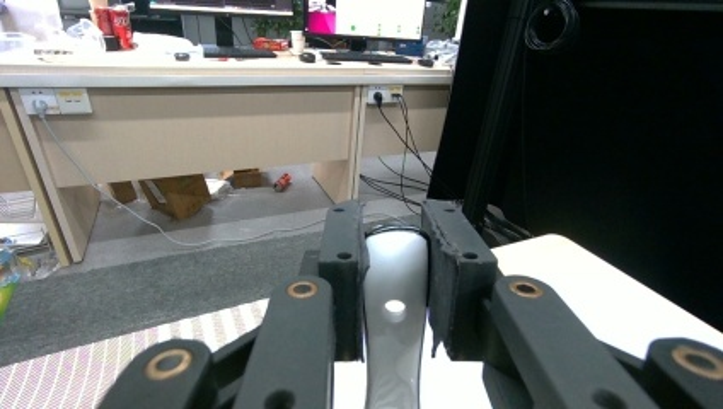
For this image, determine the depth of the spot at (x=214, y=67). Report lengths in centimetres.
The camera sees the spot at (x=214, y=67) at a depth of 131.8 centimetres.
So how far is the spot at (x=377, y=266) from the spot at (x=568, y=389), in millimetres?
The segment joining the spot at (x=377, y=266) and the spot at (x=568, y=389) has a length of 49 millimetres.
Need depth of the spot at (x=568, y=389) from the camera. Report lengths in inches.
The range from the camera to the spot at (x=568, y=389) is 1.8 inches.
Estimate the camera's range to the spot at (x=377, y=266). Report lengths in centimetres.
The spot at (x=377, y=266) sits 8.8 centimetres from the camera.
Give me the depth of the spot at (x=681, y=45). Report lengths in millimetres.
The distance from the camera to the spot at (x=681, y=45) is 968 millimetres.
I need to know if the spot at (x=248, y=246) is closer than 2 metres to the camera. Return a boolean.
true
